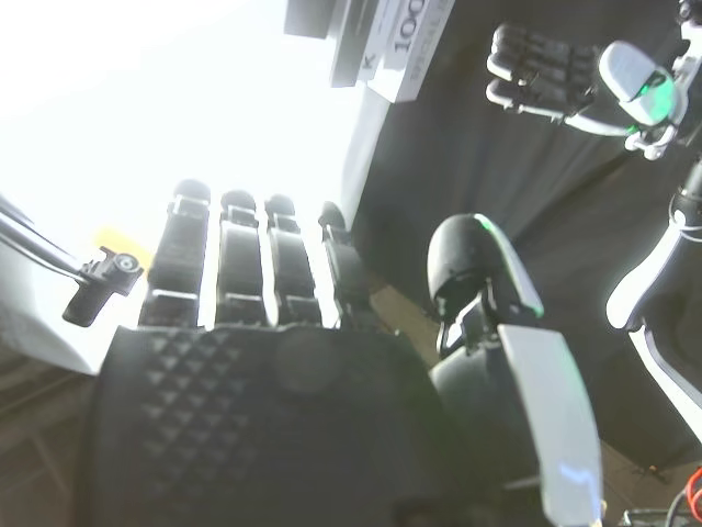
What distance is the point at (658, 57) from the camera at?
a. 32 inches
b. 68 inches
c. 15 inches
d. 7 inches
a.
